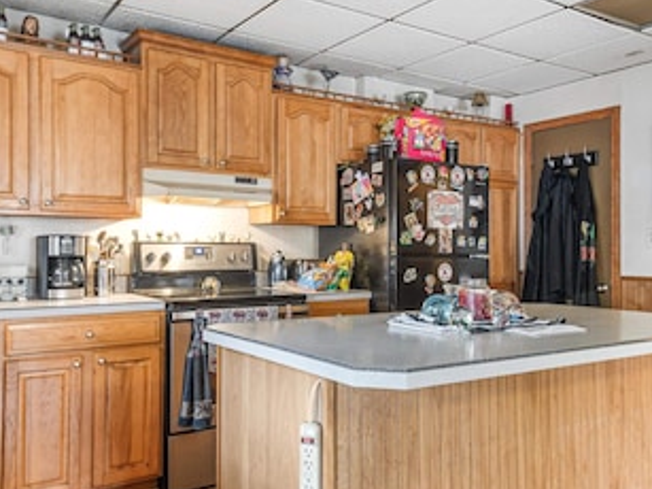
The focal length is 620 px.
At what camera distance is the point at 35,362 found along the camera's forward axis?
276 centimetres

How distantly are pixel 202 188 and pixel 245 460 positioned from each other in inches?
80.6

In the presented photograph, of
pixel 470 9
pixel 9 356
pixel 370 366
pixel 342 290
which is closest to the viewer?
pixel 370 366

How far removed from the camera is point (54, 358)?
2.82 m

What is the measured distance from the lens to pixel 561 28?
372 centimetres

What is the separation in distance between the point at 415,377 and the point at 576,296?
3.86m

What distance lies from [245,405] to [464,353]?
0.68 m

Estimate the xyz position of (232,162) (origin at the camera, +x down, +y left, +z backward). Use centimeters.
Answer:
(-50, 58, -372)

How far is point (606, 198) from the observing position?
4.76m

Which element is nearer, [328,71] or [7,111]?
[7,111]

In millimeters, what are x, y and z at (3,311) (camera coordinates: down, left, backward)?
(304, 1478, -2717)

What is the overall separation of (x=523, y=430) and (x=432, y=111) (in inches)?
135

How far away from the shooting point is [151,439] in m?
3.08

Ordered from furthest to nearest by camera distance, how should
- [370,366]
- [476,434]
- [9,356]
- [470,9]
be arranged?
[470,9], [9,356], [476,434], [370,366]

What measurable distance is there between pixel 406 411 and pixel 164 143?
2.34m

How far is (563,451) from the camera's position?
80.9 inches

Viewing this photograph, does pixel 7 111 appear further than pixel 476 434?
Yes

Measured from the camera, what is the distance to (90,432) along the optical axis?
9.57 feet

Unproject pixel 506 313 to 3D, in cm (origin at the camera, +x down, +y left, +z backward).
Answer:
(23, -60, -212)

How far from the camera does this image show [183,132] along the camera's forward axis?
3515mm

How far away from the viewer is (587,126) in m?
4.88

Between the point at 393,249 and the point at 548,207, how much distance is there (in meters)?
1.81

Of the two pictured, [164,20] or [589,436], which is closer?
[589,436]
